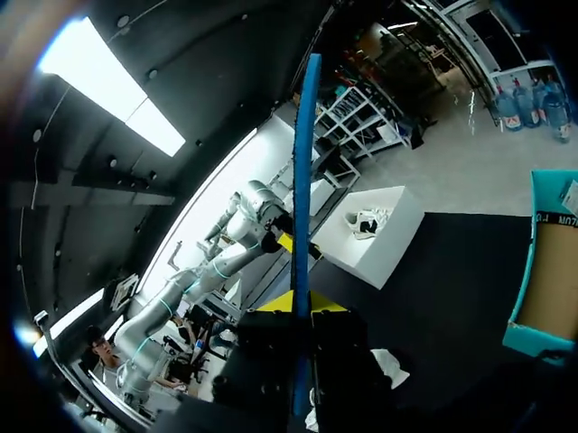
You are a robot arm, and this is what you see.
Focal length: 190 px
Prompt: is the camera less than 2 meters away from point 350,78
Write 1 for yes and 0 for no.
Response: 0

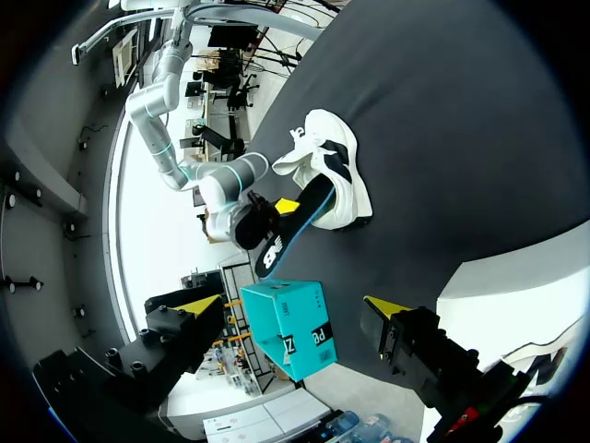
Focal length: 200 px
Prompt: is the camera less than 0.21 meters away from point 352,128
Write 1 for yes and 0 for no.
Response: 0

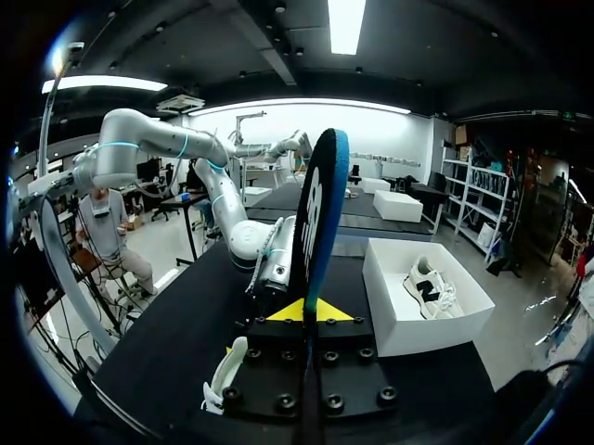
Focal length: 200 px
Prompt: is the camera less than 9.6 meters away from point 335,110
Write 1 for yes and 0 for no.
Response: 1

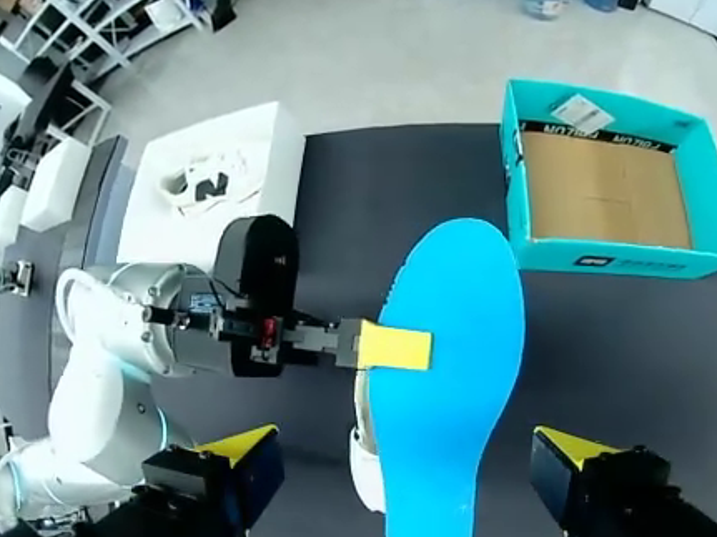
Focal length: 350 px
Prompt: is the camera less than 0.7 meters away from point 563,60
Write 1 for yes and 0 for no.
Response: 0

